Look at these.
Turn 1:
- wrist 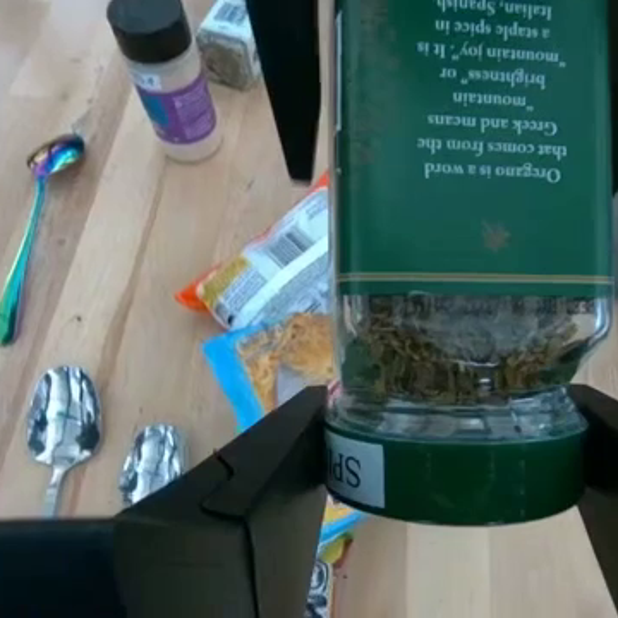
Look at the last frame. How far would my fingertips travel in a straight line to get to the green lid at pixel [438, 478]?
about 3.4cm
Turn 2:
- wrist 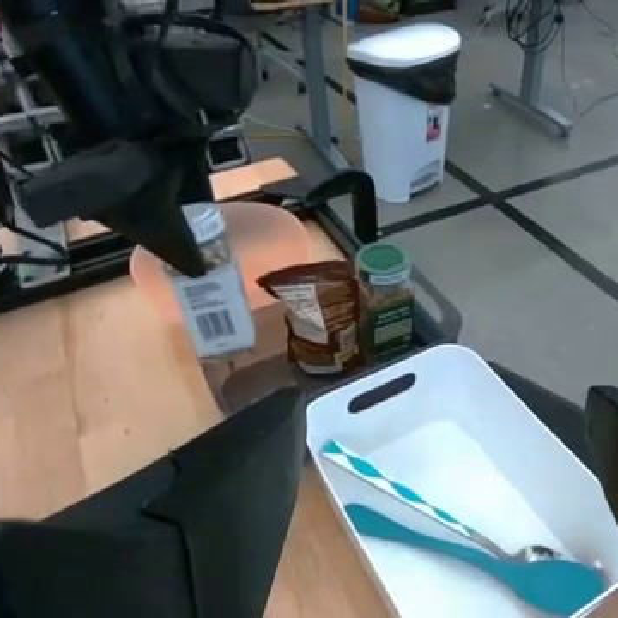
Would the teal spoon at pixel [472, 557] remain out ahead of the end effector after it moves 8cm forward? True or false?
true
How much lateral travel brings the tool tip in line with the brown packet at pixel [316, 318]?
left by 7.1cm
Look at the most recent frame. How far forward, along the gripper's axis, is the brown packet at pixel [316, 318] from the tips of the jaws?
about 32.5cm
